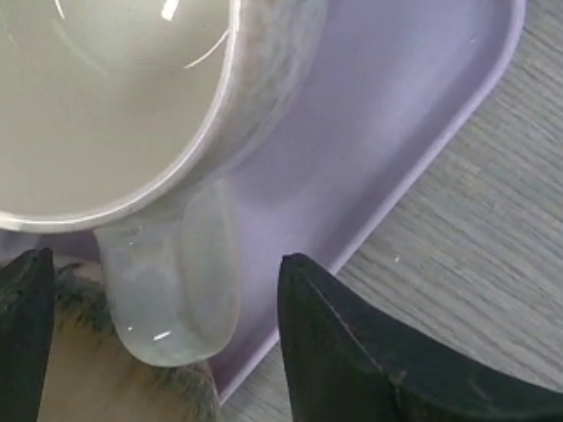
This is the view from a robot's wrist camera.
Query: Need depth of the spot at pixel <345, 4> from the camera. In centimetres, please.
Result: Maybe 18.1 cm.
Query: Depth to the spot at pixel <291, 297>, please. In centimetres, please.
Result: It's 13.4 cm away.
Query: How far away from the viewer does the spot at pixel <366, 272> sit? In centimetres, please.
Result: Somewhere near 21.5 cm.
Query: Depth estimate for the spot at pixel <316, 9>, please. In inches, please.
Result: Maybe 4.9 in.
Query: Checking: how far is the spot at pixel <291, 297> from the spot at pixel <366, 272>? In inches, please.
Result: Approximately 3.3 in.
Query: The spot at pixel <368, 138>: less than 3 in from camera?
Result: Nope
